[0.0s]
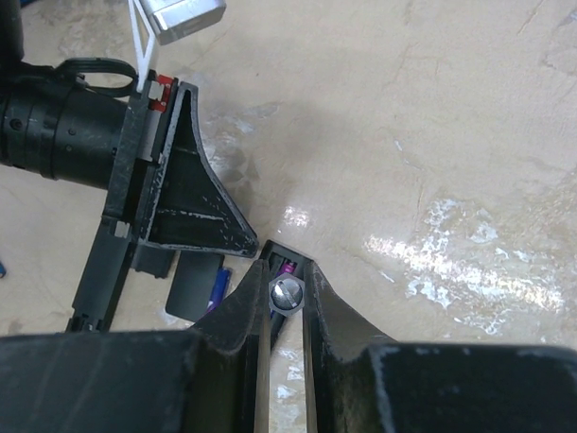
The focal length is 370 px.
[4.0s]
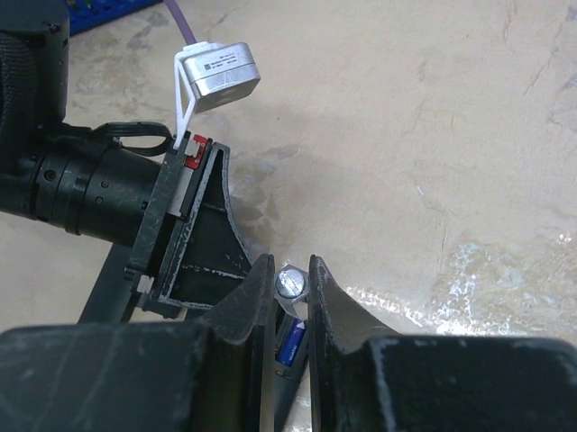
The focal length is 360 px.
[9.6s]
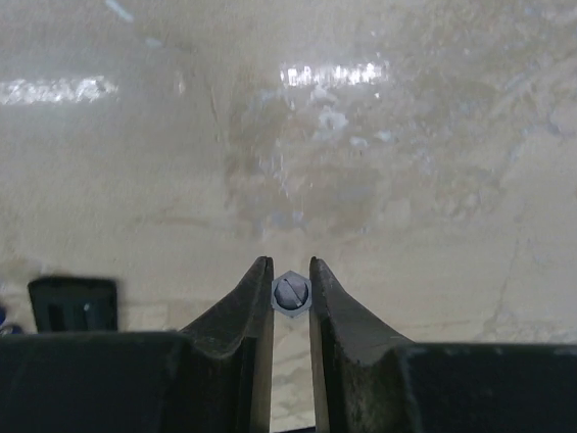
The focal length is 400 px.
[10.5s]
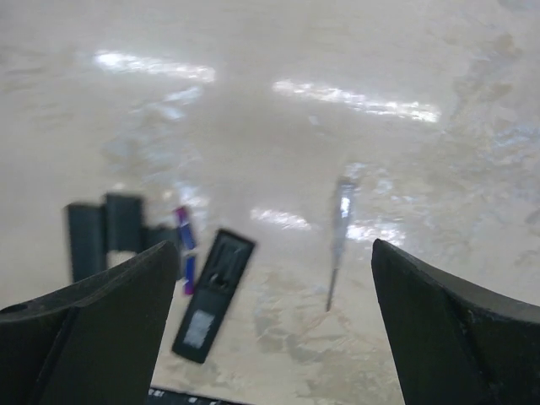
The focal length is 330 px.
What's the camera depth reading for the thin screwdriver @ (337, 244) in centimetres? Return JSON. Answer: {"answer_cm": 32.2}
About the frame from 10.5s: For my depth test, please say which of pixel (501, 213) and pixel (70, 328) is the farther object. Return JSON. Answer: {"answer": "pixel (501, 213)"}
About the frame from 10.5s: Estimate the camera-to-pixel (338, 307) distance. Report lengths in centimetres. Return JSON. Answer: {"answer_cm": 34.0}
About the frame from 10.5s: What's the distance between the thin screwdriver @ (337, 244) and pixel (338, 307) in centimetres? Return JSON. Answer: {"answer_cm": 6.9}
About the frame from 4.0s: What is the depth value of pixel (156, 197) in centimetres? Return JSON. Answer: {"answer_cm": 19.0}
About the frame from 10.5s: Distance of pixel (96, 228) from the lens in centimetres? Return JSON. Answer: {"answer_cm": 32.5}
